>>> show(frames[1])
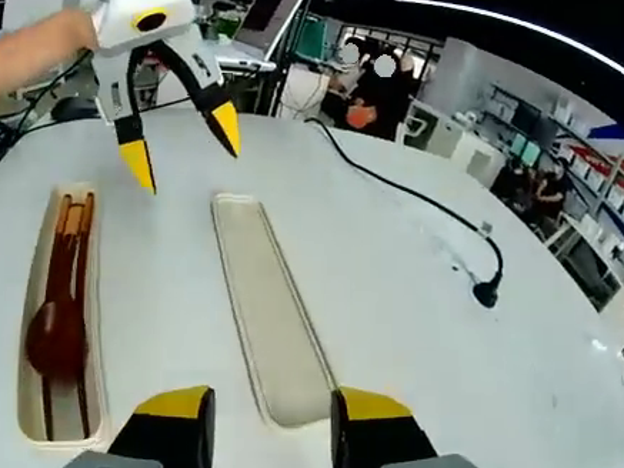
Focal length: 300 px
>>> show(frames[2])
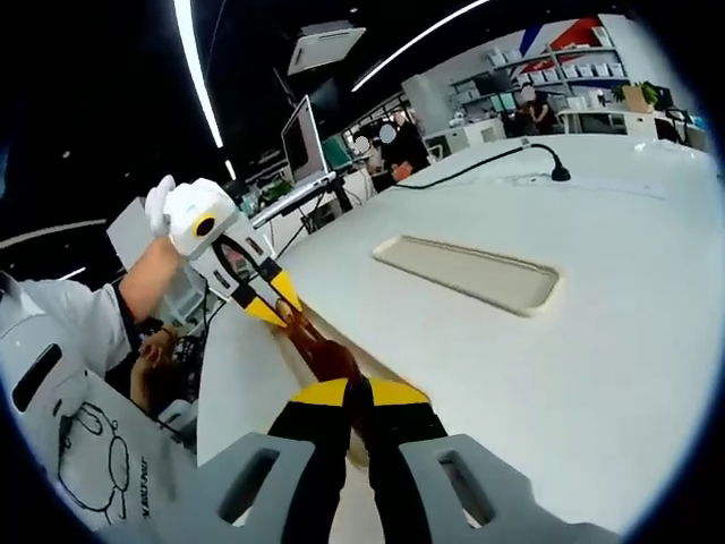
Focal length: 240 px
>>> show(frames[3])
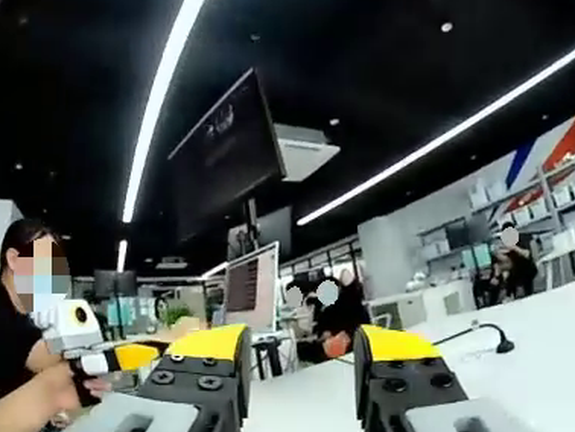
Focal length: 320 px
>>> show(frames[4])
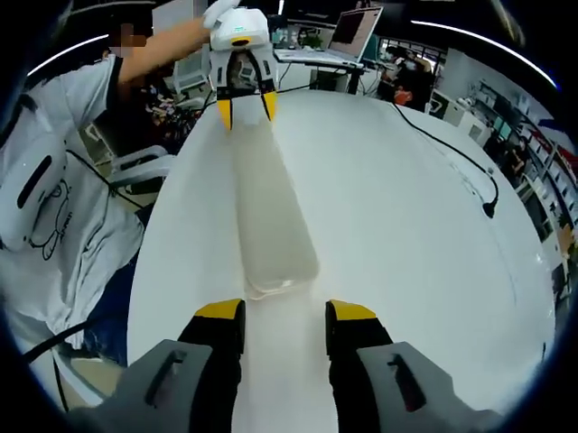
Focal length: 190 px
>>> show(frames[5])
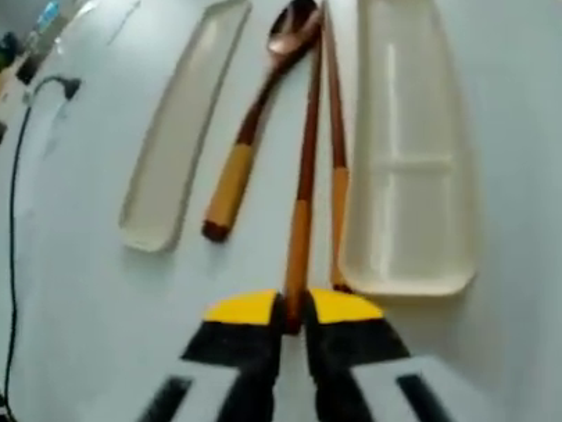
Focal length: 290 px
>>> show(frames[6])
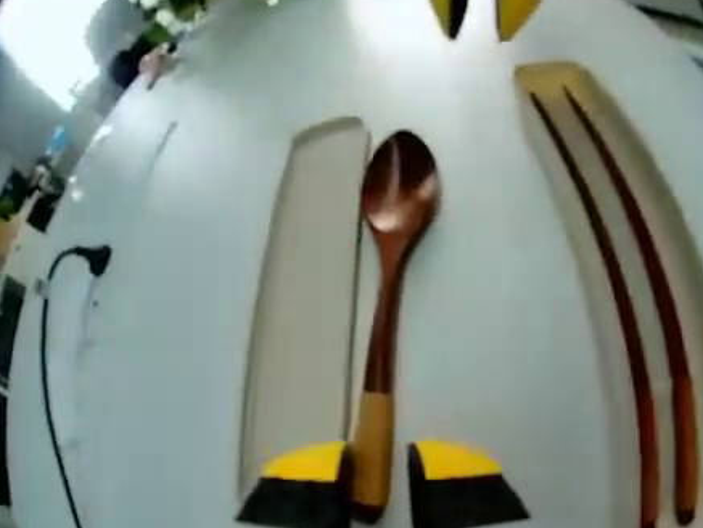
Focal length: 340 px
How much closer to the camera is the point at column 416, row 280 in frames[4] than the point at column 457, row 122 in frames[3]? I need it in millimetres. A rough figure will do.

3532 millimetres

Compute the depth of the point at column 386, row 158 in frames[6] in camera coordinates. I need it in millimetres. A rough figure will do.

167 millimetres

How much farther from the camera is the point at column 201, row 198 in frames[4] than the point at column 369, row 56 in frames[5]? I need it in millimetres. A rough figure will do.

64 millimetres

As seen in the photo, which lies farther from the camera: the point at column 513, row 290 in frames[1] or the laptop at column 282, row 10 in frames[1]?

the laptop at column 282, row 10 in frames[1]

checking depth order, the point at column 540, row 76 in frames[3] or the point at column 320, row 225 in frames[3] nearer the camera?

the point at column 540, row 76 in frames[3]

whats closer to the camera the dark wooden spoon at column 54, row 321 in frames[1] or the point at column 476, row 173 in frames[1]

the dark wooden spoon at column 54, row 321 in frames[1]

